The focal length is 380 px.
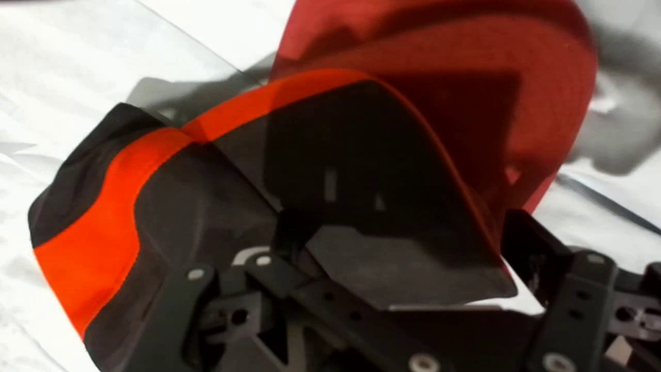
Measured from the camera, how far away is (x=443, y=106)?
6.93 inches

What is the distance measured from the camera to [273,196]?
0.537 ft

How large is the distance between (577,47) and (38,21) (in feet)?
1.006

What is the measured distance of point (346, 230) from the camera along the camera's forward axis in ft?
0.506

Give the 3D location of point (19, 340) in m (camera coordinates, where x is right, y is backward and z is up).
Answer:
(-0.464, -0.563, -0.227)

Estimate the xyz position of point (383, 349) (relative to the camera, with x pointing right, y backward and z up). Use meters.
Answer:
(0.010, -0.073, -0.031)

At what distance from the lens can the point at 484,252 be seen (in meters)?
0.141

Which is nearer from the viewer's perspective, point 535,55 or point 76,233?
point 535,55

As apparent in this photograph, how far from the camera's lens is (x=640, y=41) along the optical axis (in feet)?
0.478

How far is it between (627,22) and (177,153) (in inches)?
7.57

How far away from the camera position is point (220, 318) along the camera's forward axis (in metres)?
0.109

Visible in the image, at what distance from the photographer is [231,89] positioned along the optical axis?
22.0 cm

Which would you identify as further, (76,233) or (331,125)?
(76,233)

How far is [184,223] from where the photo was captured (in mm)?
164

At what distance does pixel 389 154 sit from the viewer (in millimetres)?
154

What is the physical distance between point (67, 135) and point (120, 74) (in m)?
0.091

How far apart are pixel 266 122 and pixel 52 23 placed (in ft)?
0.593

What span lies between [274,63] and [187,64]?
0.059 m

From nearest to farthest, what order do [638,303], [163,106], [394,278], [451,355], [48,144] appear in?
[451,355], [638,303], [394,278], [163,106], [48,144]

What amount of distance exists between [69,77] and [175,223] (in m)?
0.172

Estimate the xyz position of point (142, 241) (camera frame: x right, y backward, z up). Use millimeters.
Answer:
(-88, -176, -25)

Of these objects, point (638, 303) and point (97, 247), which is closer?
point (638, 303)

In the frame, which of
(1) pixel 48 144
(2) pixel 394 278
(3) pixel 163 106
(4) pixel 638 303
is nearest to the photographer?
(4) pixel 638 303
